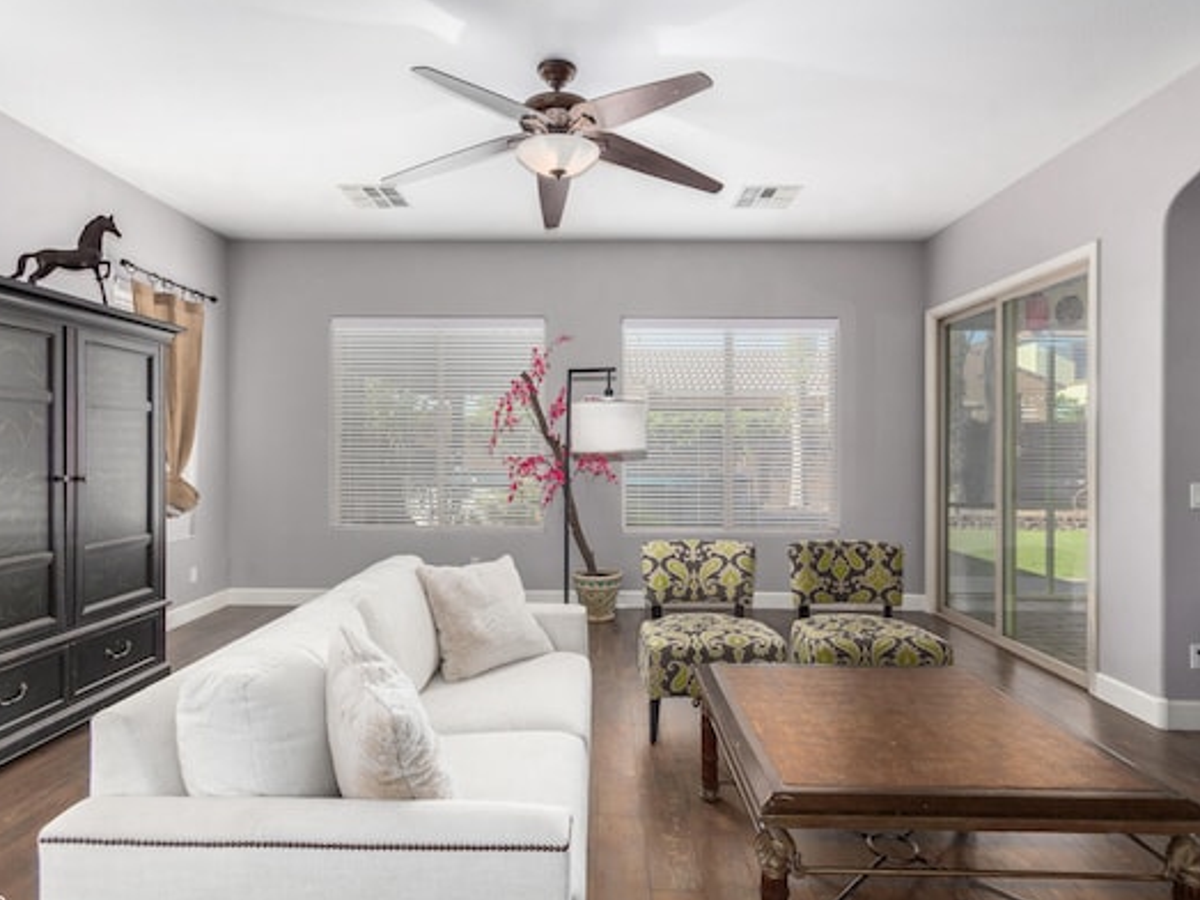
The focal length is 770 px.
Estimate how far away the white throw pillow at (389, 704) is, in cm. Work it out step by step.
Endpoints: (346, 623), (401, 800)
Physical size ≈ 33.2 cm
Apparent size = √((401 - 346)² + (800 - 623)²) = 185 px
Depth = focal length · physical size / apparent size = 770 · 33.2 / 185 = 138.2 cm
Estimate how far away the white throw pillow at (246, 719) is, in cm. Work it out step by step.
Endpoints: (174, 719), (325, 719)
Physical size ≈ 27.3 cm
Apparent size = 325 - 174 = 151 px
Depth = focal length · physical size / apparent size = 770 · 27.3 / 151 = 139.2 cm
